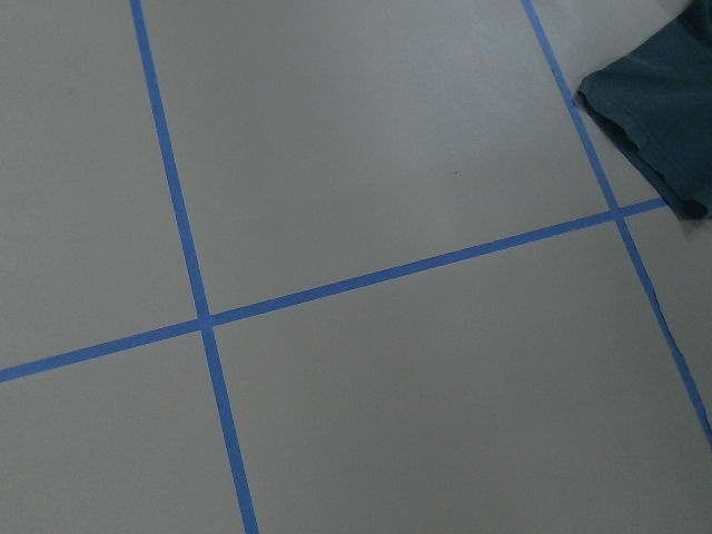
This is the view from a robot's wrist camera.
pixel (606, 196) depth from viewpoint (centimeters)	51
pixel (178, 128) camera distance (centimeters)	48
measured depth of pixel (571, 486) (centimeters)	44
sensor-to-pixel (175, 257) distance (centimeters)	45
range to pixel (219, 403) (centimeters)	42
